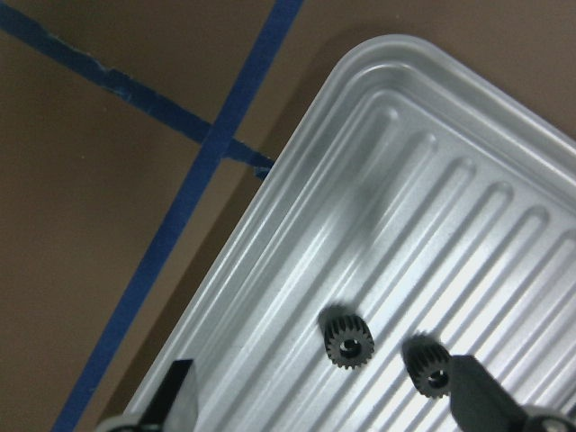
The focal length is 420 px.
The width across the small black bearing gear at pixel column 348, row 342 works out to 2cm.
